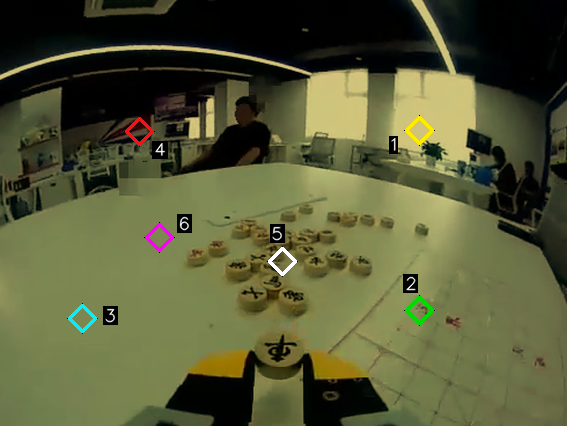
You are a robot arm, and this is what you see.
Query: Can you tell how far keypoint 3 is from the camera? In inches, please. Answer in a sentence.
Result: The z-distance from the camera to keypoint 3 is 6.2 inches.
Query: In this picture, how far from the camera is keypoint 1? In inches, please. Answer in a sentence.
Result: Keypoint 1 appears at a camera distance of 157.0 inches.
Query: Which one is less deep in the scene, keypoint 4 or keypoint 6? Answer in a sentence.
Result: Of keypoint 4 and keypoint 6, the camera is closer to keypoint 6.
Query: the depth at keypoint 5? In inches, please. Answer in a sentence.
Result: The distance between the lens and keypoint 5 is 11.3 inches.
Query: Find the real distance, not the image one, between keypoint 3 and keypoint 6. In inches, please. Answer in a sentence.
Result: The segment joining keypoint 3 and keypoint 6 has a length of 7.6 inches.
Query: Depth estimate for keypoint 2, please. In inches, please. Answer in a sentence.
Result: The camera depth at keypoint 2 is 7.8 inches.
